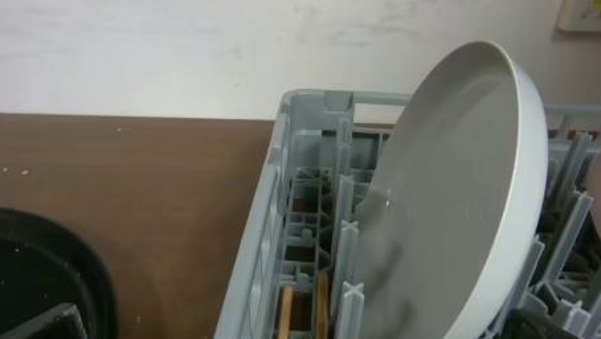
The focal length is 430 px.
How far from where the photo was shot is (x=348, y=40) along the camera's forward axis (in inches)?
22.74

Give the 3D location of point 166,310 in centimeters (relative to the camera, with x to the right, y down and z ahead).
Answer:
(-10.0, 10.4, 31.4)

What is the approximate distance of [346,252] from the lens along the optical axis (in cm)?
26.0

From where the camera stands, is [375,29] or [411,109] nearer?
[411,109]

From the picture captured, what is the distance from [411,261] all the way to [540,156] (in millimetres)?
121

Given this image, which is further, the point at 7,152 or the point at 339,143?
the point at 7,152

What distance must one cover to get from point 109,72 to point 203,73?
13.2 cm

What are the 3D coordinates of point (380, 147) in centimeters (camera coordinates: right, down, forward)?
(8.4, -2.3, 45.6)

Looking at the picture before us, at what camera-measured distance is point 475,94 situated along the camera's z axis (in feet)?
0.802

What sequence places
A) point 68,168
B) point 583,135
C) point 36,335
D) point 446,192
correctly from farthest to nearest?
point 68,168
point 583,135
point 446,192
point 36,335

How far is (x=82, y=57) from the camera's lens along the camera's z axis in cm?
58.2

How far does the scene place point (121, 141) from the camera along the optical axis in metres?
0.557

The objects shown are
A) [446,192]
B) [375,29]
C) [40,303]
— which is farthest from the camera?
[375,29]

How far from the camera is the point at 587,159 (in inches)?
16.62

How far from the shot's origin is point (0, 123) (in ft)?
1.930

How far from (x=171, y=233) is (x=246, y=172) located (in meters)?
0.129

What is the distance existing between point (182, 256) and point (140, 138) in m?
0.255

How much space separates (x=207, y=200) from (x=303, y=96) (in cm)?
14.7

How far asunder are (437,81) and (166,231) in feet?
0.887

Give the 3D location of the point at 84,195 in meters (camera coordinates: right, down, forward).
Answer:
(-0.228, 0.027, 0.443)

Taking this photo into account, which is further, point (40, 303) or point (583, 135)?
point (583, 135)

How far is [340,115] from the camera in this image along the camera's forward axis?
43.8 cm

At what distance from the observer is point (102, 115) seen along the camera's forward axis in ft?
2.046
